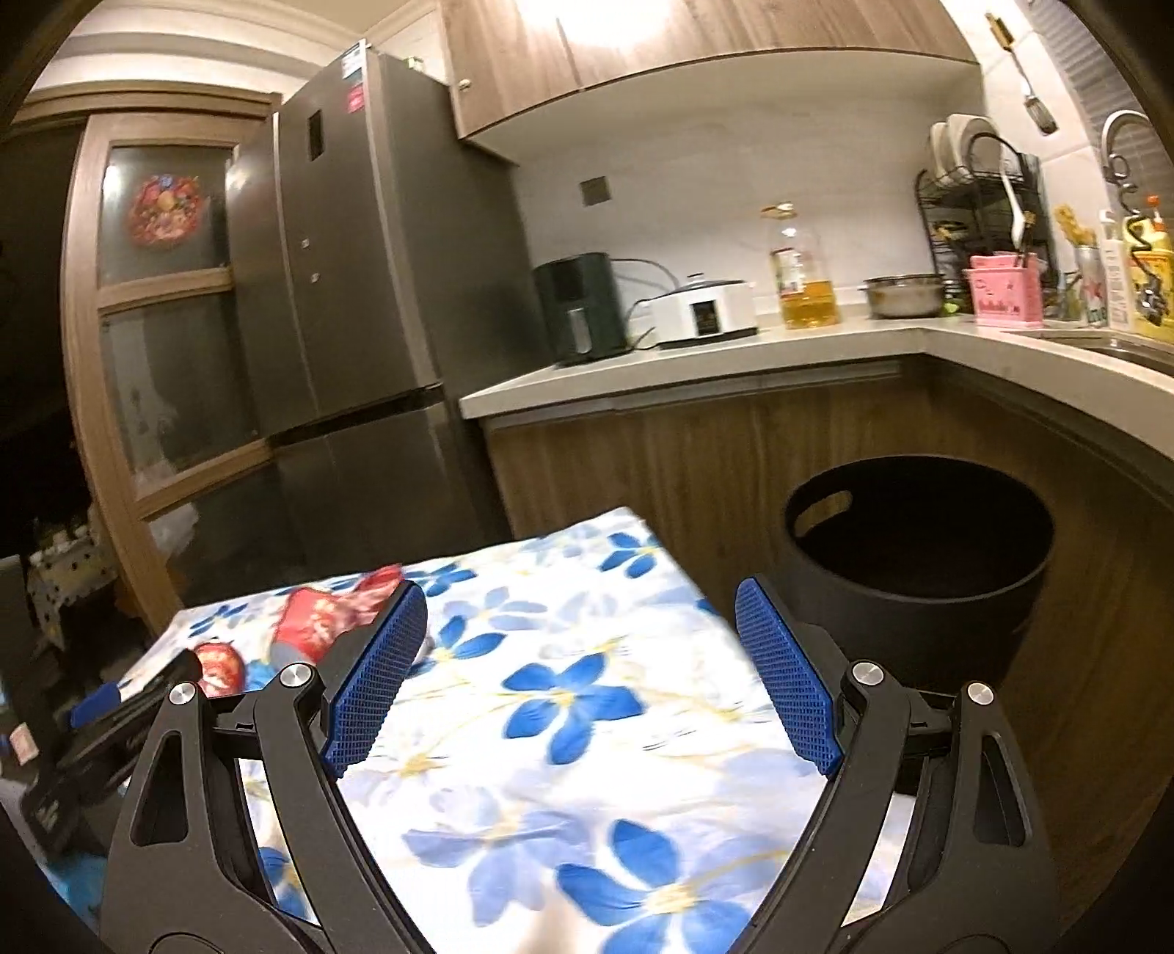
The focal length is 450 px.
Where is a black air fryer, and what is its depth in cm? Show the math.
Pixel: (577, 289)
Endpoints: (544, 317), (619, 300)
Size in pixels = √((619 - 544)² + (317 - 300)²) = 77 px
Actual size ≈ 21.1 cm
Depth = focal length · actual size / size in pixels = 450 · 21.1 / 77 = 123.3 cm
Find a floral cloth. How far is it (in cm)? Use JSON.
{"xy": [585, 773], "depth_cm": 20.7}
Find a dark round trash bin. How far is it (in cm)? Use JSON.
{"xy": [923, 571], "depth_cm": 33.2}
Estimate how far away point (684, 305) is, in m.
0.983
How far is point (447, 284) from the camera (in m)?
0.956
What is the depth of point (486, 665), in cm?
31.3
